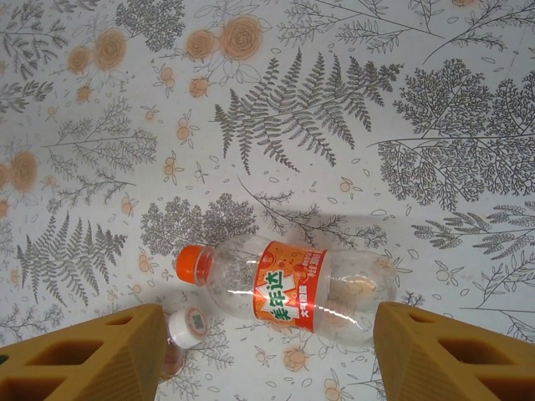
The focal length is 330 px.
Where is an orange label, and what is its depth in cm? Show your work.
Location: (288, 269)
Opposite edges: (281, 323), (294, 246)
Size in pixels = √((294 − 281)² + (323 − 246)²) = 78 px
Real size ≈ 5.1 cm
Distance from the camera = focal length × real size ÷ size in pixels = 330 × 5.1 ÷ 78 = 21.6 cm
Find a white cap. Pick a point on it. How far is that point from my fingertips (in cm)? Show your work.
Where the fingertips would meet: at (270, 319), depth ≈ 9.4 cm
White cap: at (188, 323), depth ≈ 25.6 cm
Forward = object depth − fingertip depth = 25.6 − 9.4 = 16.2 cm
Right of the fingertips ≈ -6.3 cm
Down from the fingertips ≈ 6.3 cm
Distance = √(forward² + right² + down²) = √(16.2² + (-6.3)² + 6.3²) = 18.5 cm
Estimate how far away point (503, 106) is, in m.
0.224
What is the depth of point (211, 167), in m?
0.296
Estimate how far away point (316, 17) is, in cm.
26.7
